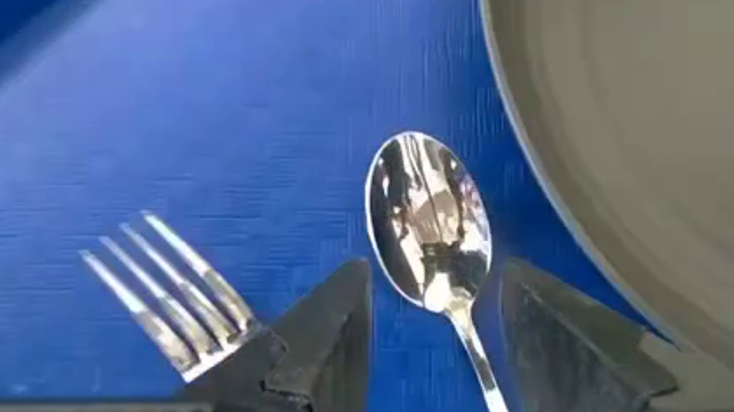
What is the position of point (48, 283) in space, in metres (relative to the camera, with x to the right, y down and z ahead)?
(-0.107, 0.026, 0.193)

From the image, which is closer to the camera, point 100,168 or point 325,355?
point 325,355

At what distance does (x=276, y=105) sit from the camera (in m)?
0.20

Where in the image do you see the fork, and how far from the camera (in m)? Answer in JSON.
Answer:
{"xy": [201, 346], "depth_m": 0.183}

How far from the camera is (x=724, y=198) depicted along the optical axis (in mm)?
186

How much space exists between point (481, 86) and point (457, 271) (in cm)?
6.8

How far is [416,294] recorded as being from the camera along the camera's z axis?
0.17 m

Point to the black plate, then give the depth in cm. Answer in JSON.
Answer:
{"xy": [731, 126], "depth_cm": 19.0}

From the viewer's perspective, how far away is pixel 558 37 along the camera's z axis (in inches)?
7.57

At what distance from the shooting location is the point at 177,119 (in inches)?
7.99

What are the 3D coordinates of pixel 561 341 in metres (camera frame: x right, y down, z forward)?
(0.026, 0.018, 0.076)

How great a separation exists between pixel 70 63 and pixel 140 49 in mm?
25

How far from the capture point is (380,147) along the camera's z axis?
0.615ft

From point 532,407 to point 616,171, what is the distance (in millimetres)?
124

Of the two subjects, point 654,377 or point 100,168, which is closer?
point 654,377

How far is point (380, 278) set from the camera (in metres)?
0.18

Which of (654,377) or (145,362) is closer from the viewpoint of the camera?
(654,377)

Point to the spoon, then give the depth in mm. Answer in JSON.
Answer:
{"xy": [430, 220], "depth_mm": 176}

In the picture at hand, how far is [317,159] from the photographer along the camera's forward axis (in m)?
0.20

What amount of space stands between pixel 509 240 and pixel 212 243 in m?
0.10
